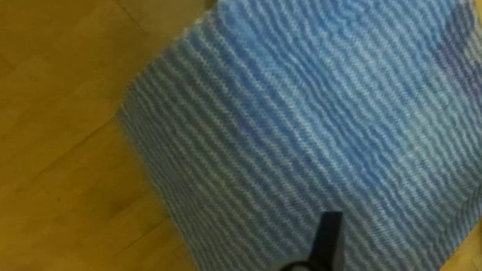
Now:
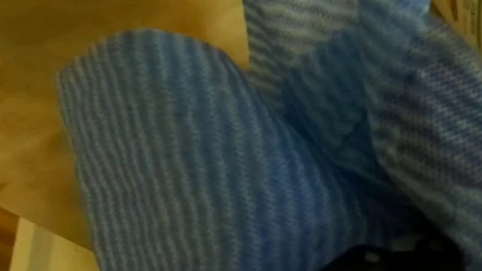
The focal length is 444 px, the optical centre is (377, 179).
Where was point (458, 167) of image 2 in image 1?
moved
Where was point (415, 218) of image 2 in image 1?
moved
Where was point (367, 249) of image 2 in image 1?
on the gripper
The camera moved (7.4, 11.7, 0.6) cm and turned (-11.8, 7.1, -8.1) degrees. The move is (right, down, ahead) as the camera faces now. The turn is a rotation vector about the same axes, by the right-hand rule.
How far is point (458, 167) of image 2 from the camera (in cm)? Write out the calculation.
In image 1: it moved, so can't triangulate
Depth by eye: about 12.7 cm
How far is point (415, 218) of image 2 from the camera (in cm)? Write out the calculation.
In image 1: it moved, so can't triangulate
Depth by eye: about 14.9 cm
